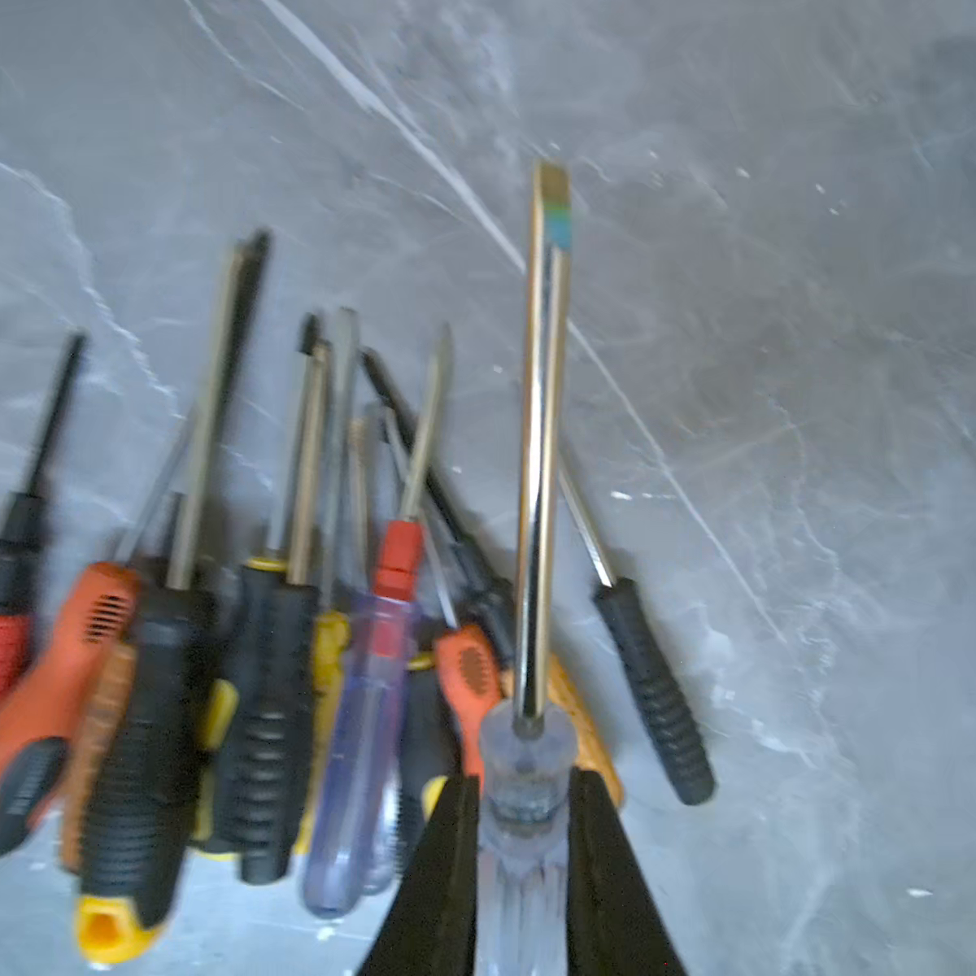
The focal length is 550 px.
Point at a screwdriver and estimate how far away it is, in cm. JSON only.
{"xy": [366, 737], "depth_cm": 16.1}
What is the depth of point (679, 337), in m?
0.195
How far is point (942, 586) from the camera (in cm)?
20.8
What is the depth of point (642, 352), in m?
0.194
